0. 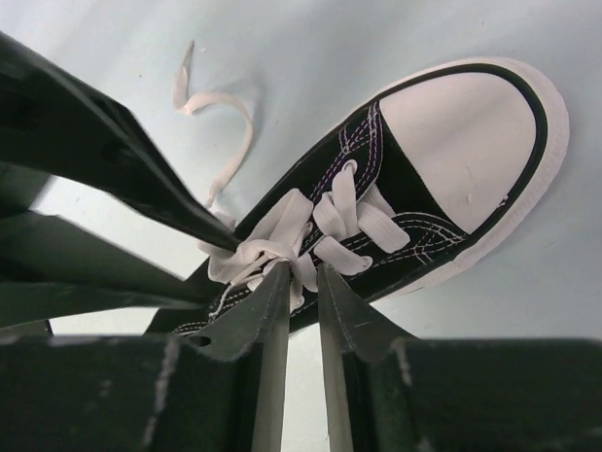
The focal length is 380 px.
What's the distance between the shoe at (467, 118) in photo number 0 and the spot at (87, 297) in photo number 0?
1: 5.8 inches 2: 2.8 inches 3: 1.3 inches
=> 1: 5.8 inches
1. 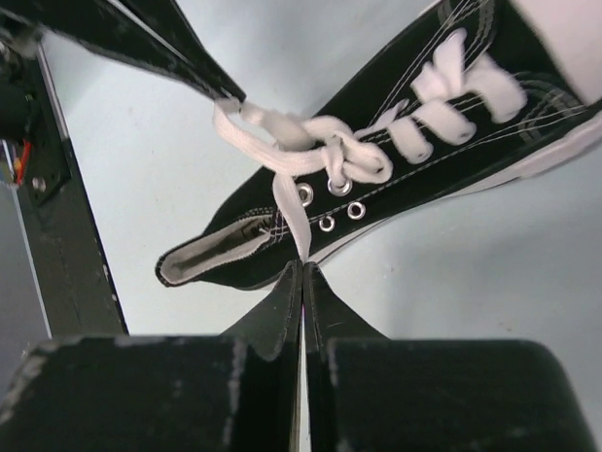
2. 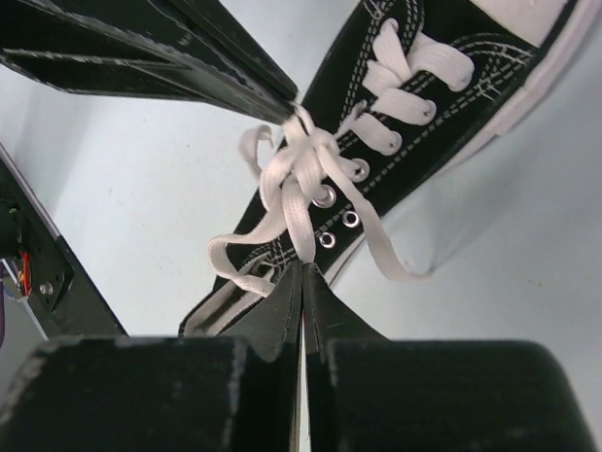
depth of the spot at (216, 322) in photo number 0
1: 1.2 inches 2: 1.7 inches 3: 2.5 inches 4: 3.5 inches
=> 4: 3.5 inches
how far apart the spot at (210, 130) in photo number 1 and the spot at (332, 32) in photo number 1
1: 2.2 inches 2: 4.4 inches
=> 2: 4.4 inches
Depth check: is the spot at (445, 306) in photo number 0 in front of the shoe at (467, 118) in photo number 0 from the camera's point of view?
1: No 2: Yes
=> 1: No
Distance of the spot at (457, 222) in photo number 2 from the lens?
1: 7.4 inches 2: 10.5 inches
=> 1: 7.4 inches
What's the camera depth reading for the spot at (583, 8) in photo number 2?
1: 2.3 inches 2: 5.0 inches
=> 2: 5.0 inches
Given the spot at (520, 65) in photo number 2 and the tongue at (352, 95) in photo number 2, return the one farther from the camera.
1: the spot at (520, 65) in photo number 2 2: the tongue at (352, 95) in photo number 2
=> 2: the tongue at (352, 95) in photo number 2
